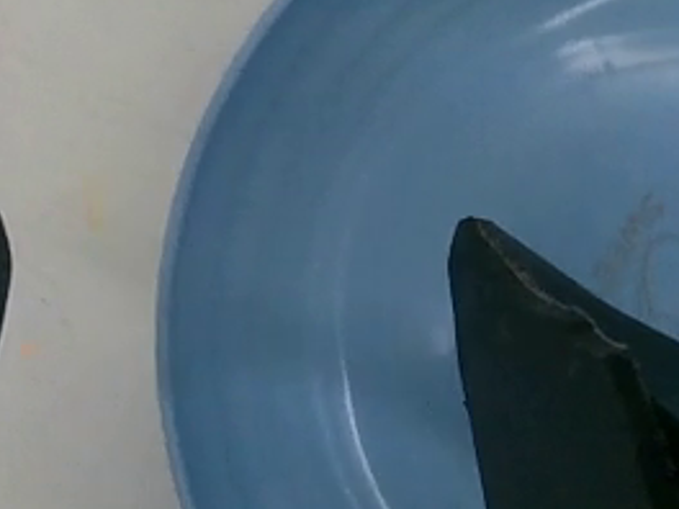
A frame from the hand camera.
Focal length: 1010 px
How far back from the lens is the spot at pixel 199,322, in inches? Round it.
Its depth is about 8 inches.

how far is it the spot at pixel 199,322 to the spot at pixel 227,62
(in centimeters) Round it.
approx 6 centimeters

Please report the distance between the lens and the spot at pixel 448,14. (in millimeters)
I'd estimate 197 millimeters.

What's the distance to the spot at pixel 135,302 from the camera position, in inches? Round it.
Roughly 9 inches from the viewpoint.

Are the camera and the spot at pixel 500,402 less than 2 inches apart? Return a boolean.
False

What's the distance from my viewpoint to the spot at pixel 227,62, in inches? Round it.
About 8 inches from the camera.

